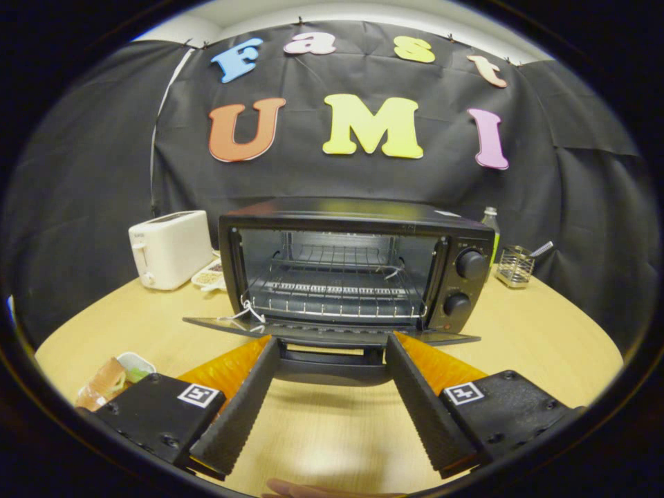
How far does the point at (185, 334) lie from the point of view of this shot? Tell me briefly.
The point at (185, 334) is at a depth of 28.4 centimeters.

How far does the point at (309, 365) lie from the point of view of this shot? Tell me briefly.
The point at (309, 365) is at a depth of 13.4 centimeters.

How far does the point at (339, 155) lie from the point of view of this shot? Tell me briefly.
The point at (339, 155) is at a depth of 70.0 centimeters.

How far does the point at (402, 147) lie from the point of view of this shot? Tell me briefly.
The point at (402, 147) is at a depth of 68.1 centimeters.

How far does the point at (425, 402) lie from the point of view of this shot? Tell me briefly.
The point at (425, 402) is at a depth of 6.6 centimeters.

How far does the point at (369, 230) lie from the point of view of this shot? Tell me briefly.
The point at (369, 230) is at a depth of 21.8 centimeters.

